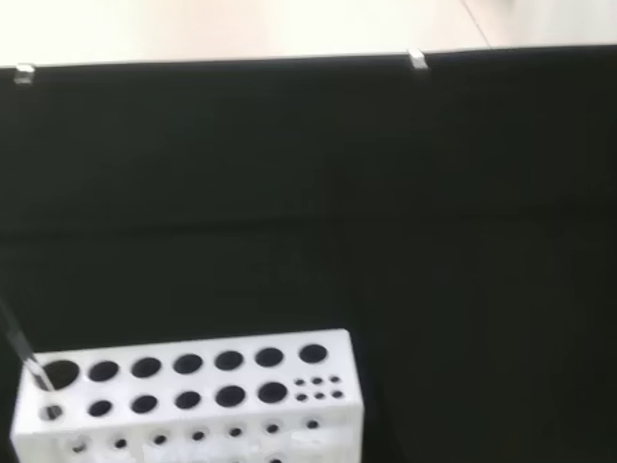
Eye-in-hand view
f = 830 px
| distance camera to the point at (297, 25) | 282.2 cm |
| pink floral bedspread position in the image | Pink floral bedspread not visible |
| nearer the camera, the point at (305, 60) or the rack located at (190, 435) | The rack located at (190, 435) |
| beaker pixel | Not found |
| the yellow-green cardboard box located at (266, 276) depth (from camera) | Not in frame |
